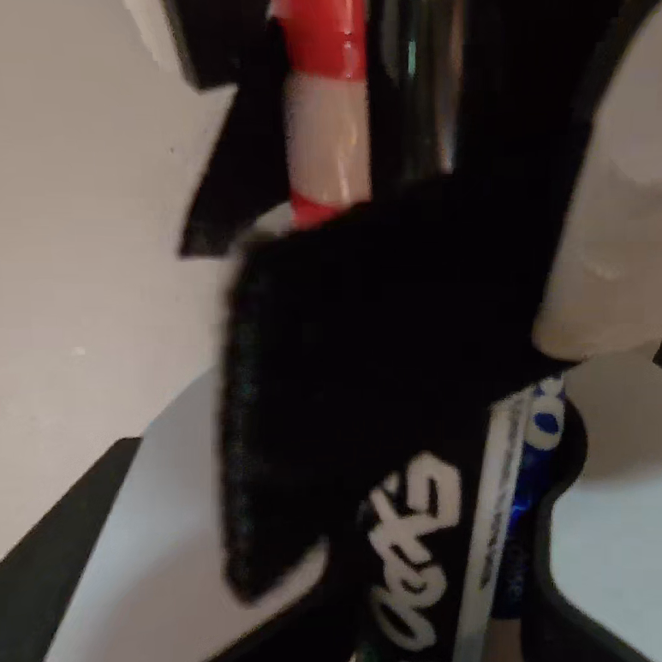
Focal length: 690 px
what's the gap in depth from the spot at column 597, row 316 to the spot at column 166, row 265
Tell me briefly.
Around 10.3cm deeper.

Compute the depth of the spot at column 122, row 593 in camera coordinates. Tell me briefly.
I'd estimate 7.6cm.

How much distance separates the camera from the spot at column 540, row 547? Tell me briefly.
The spot at column 540, row 547 sits about 7.4cm away.

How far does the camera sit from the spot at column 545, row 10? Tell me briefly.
Around 4.4cm.

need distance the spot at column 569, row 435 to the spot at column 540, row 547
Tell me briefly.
They're about 2.3cm apart.

